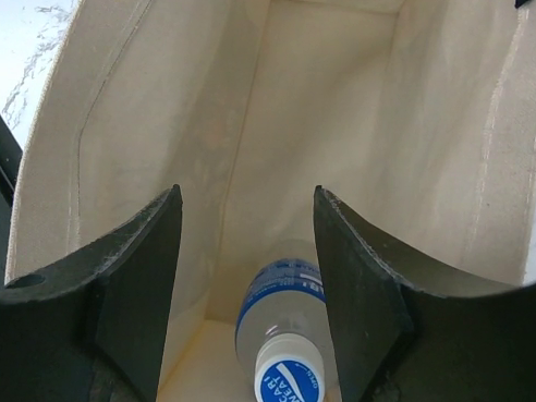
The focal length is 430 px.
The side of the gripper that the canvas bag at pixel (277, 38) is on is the right.
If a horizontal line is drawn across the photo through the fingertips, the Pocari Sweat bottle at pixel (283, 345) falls below it.
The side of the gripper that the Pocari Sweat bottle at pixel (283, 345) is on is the right.
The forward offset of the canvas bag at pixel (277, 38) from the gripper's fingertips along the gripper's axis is 9.9 inches.
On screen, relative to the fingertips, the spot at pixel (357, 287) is lower.
